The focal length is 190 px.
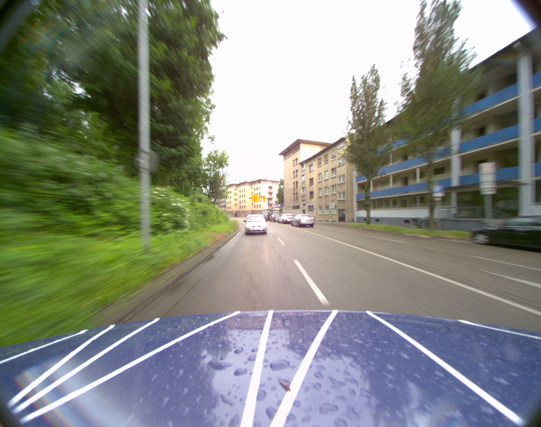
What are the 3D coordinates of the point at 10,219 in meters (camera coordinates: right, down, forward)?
(-6.46, 0.10, 4.69)

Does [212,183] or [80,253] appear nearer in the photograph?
[80,253]

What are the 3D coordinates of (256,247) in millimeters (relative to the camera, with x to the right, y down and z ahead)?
(-761, 1605, 9678)

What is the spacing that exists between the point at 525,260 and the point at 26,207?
15.2 meters

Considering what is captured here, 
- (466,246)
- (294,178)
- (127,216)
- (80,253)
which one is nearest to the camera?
(80,253)

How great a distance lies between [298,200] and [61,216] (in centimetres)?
4180

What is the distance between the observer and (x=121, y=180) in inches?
364

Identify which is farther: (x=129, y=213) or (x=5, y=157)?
(x=129, y=213)

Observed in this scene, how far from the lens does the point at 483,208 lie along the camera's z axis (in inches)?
491

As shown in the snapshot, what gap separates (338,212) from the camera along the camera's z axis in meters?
31.0

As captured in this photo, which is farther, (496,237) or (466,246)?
(466,246)

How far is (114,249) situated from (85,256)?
100 centimetres

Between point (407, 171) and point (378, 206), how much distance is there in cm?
541

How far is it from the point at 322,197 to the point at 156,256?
33.3 m

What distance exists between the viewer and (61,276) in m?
3.29

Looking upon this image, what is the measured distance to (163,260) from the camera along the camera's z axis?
4.84 meters

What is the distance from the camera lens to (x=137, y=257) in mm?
4537

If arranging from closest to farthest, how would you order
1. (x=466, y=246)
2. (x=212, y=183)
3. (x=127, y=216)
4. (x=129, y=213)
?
(x=127, y=216) < (x=129, y=213) < (x=466, y=246) < (x=212, y=183)

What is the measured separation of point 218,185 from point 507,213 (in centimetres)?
4053

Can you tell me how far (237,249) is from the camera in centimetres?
917

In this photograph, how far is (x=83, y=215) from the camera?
6.38 meters

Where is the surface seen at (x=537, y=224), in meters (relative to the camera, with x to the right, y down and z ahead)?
(10.10, 0.32, 7.21)

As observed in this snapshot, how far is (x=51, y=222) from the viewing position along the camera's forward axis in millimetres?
5401
